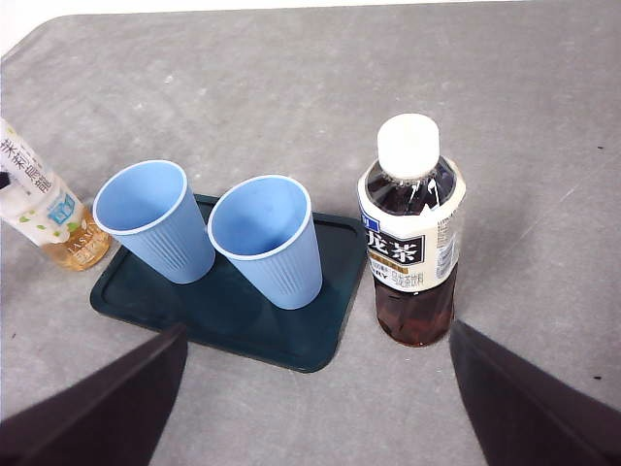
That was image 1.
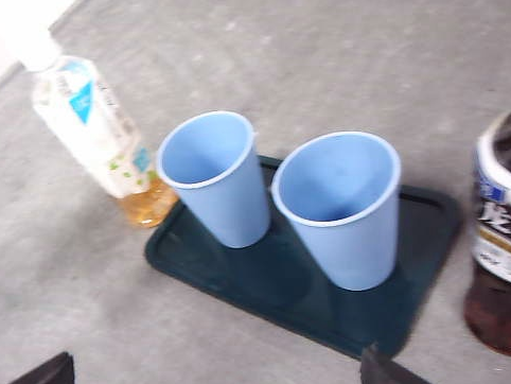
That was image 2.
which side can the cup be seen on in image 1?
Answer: Left.
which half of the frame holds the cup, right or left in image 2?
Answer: Right.
